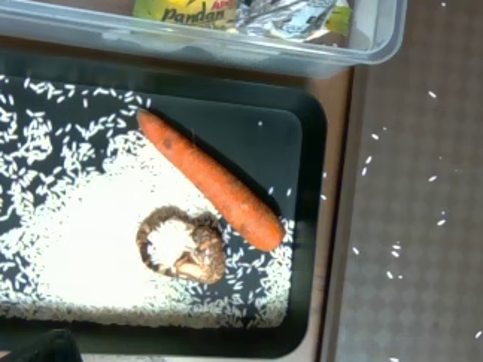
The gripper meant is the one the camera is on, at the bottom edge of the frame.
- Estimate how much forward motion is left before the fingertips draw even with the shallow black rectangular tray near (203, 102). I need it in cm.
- Along the tool axis, the shallow black rectangular tray near (203, 102) sits beyond the tool tip by 27.8 cm.
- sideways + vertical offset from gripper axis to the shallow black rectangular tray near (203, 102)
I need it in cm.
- The in-plane displacement from the gripper axis to the shallow black rectangular tray near (203, 102) amounts to 7.9 cm to the left and 3.2 cm down.
